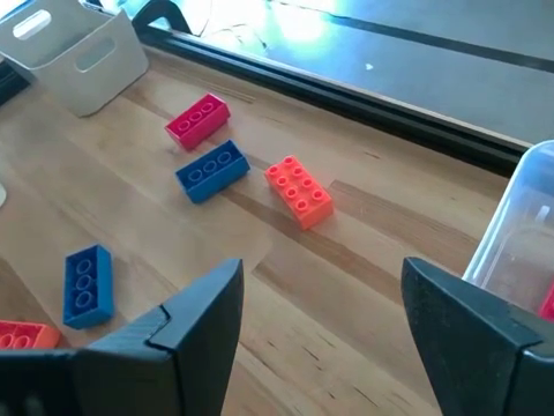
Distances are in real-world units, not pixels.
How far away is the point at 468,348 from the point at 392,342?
19.8cm

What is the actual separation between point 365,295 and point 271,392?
0.311 feet

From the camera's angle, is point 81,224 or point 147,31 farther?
point 147,31

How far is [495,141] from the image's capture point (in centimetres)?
30.2

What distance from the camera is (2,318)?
1.132ft

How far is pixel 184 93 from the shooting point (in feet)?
1.568

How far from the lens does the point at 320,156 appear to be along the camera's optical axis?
1.192 ft

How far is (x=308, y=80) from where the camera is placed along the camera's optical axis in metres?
0.411

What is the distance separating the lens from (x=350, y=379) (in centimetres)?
24.7

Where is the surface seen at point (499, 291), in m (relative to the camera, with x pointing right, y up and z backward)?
(0.155, -0.058, -0.253)

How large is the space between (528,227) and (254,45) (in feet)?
6.971

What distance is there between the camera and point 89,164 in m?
0.441

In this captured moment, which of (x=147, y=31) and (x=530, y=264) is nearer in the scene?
(x=530, y=264)

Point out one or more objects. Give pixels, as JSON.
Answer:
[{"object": "clear bin", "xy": [544, 202]}]

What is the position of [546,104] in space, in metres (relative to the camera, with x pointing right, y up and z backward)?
(1.049, 0.402, -1.402)

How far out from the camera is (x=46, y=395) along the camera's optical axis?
0.119ft

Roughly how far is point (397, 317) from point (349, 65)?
177.3 centimetres

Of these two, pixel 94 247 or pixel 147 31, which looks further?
pixel 147 31
